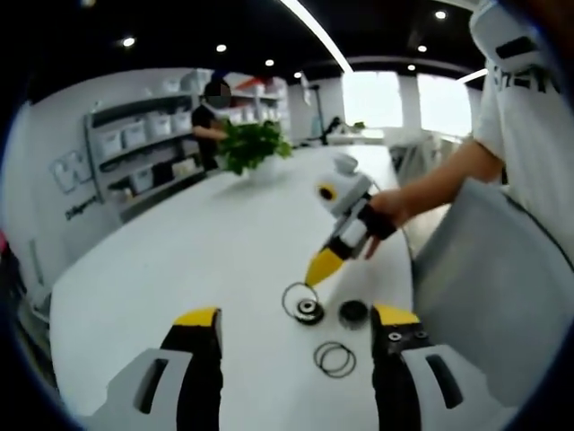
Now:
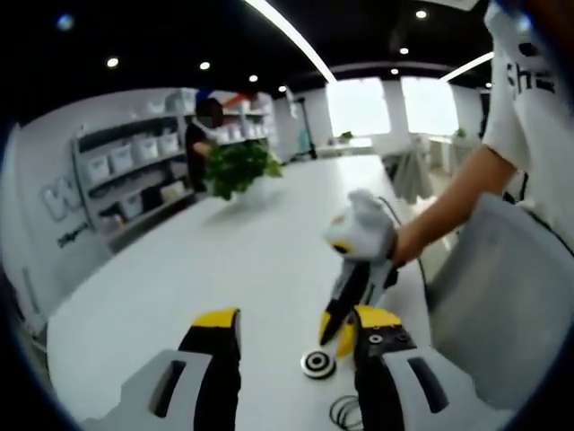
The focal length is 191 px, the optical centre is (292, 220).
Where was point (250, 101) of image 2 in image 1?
[265, 84]
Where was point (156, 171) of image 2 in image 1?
[168, 147]
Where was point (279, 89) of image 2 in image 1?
[294, 75]
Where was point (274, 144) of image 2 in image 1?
[286, 128]
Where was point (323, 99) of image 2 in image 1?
[338, 88]
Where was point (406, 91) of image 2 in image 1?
[422, 88]
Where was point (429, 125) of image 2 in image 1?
[442, 123]
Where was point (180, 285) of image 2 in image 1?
[190, 246]
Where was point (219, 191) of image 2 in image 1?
[231, 166]
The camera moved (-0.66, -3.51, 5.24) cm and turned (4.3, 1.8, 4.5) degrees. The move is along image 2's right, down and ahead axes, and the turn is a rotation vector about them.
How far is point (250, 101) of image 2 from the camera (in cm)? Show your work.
Same point in image 1: (265, 84)
Lens distortion: too large to triangulate
Estimated depth ≈ 349.7 cm
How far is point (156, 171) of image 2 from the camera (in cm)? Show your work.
Same point in image 1: (168, 147)
Lens distortion: too large to triangulate
Estimated depth ≈ 206.8 cm
